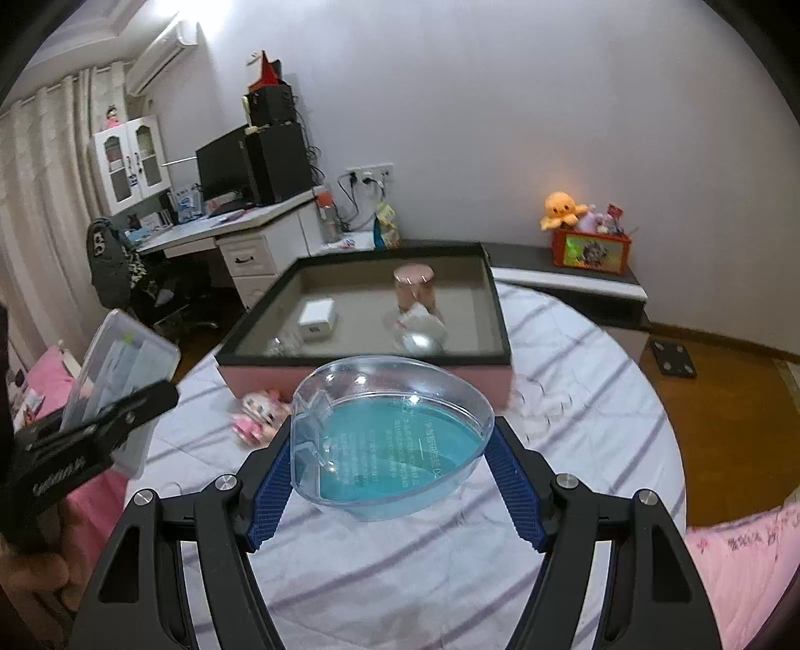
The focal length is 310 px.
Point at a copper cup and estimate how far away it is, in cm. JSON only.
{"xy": [412, 278], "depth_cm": 34.3}
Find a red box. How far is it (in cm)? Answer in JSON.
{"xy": [576, 249], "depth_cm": 101.1}
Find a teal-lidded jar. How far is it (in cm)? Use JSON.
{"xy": [387, 434], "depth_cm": 10.4}
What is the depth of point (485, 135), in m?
1.041
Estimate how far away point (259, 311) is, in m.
0.352
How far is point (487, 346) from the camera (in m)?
0.305
